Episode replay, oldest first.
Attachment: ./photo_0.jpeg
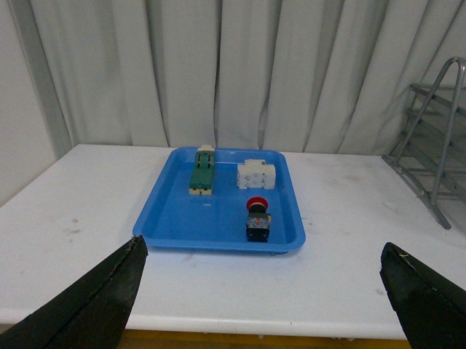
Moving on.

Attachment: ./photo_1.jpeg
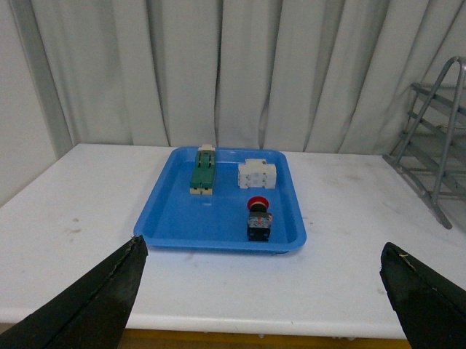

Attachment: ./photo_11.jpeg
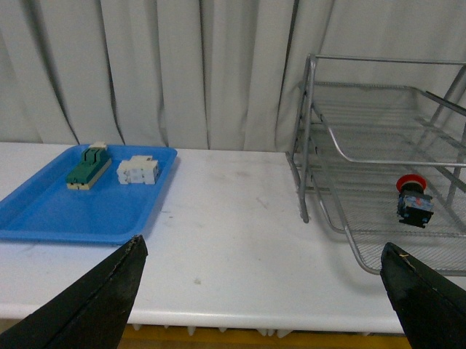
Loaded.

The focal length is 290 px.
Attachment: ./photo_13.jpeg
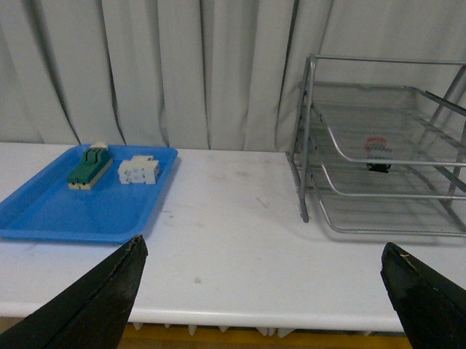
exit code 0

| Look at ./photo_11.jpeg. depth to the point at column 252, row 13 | 57cm |
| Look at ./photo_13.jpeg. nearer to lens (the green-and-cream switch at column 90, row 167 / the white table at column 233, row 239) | The white table |
